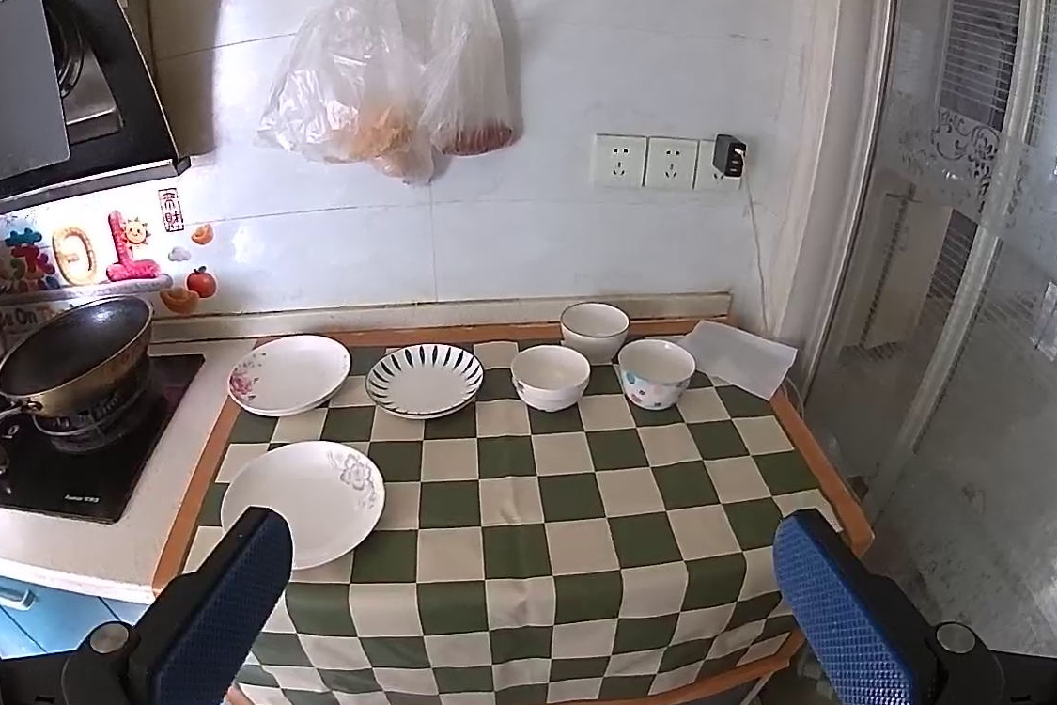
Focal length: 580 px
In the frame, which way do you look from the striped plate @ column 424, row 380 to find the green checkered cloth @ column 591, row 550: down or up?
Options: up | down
down
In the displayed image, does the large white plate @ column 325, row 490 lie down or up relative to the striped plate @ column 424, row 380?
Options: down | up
down
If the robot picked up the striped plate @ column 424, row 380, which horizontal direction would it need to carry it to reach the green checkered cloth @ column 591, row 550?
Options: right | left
right
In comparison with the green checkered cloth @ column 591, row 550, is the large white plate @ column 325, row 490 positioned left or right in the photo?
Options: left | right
left
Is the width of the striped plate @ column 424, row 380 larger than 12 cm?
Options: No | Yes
Yes
